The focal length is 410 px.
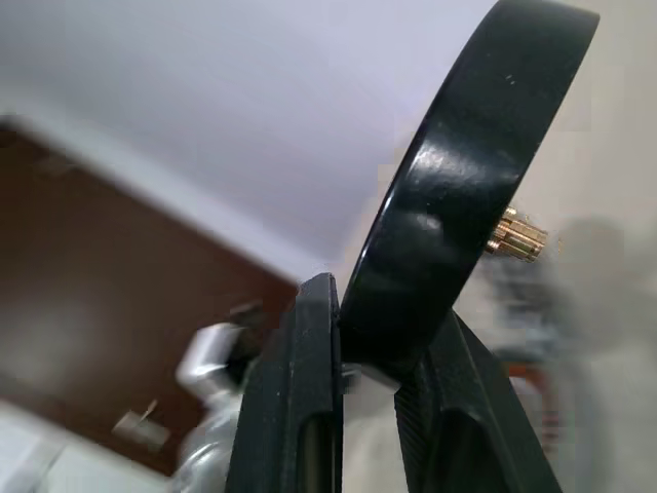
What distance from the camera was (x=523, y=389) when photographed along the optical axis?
0.20m

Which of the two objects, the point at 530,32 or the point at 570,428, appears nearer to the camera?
the point at 530,32

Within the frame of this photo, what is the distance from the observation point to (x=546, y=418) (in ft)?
0.60

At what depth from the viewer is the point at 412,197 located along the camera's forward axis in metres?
0.06

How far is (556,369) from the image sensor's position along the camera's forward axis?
0.639 ft

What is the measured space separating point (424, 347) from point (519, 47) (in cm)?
4.9

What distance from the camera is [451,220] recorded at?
61 mm

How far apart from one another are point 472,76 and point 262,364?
57 mm

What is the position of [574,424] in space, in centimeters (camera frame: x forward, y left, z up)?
(17.5, -11.0, -7.8)

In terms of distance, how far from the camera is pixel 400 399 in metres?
0.07

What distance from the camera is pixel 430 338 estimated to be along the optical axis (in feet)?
0.21

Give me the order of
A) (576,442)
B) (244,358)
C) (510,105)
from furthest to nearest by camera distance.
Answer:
(244,358) → (576,442) → (510,105)

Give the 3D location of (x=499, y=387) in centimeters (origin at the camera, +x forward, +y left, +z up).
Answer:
(6.3, -2.8, -2.2)

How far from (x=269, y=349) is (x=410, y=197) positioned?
0.116 ft

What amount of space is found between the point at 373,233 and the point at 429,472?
0.125 feet

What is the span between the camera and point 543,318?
0.20m

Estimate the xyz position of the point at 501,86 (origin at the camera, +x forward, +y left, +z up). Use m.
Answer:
(0.061, -0.027, 0.024)

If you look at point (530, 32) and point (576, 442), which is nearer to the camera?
point (530, 32)

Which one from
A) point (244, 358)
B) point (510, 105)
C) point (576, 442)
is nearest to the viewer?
point (510, 105)

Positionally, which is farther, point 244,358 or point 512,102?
point 244,358

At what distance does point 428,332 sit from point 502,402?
15 millimetres

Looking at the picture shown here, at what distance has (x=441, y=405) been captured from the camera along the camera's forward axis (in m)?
0.06
